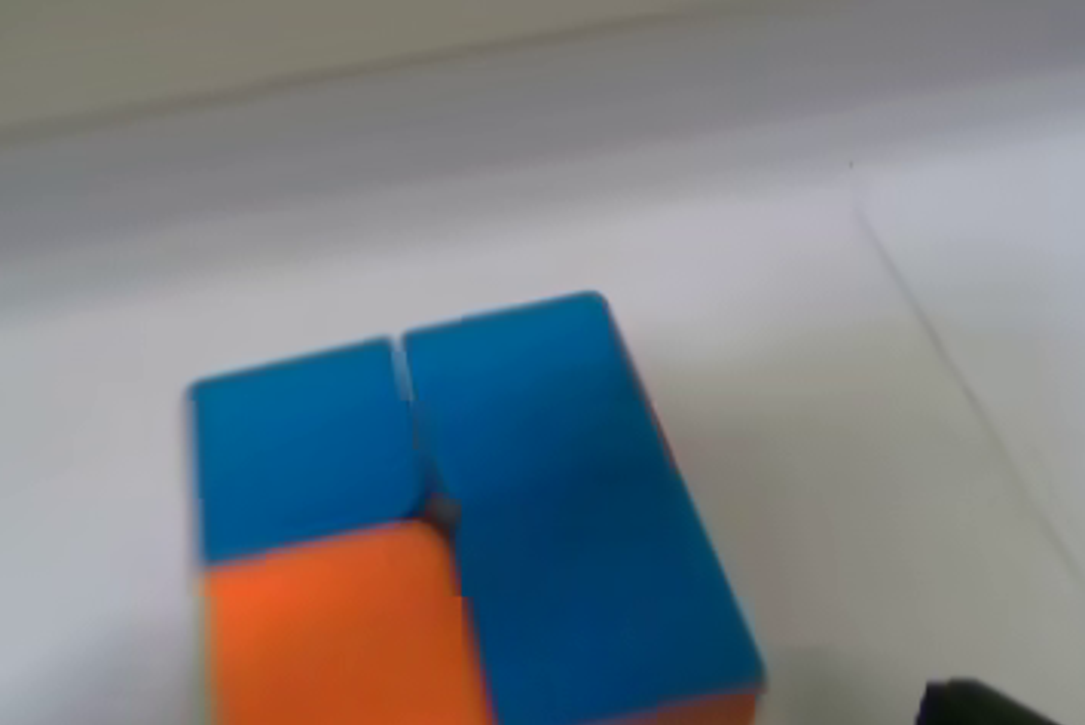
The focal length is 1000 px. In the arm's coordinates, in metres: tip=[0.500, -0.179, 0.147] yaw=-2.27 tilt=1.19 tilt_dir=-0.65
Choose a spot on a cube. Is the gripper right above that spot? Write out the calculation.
Cube: pixel (463, 564)
Spot straight below the gripper: (459, 681)
Offset right in the image ~ 0.001 m
Offset up in the image ~ 0.011 m
Image right, in the arm's axes = (cos(yaw), sin(yaw)) = (cos(-2.27), sin(-2.27)) = (-0.644, -0.765)
Image up, in the arm's axes = (-sin(yaw), cos(yaw)) = (0.765, -0.644)
Move = offset right * image right + offset up * image up = 0.001 * (-0.644, -0.765) + 0.011 * (0.765, -0.644) = (0.008, -0.008) m
Target = tip + move = (0.500, -0.179) + (0.008, -0.008) = (0.508, -0.187) m
Length of the move = sqrt(0.008**2 + (-0.008)**2) = 0.011 m
Lined up (within 0.02 m)? 0.011 < 0.02, so yes
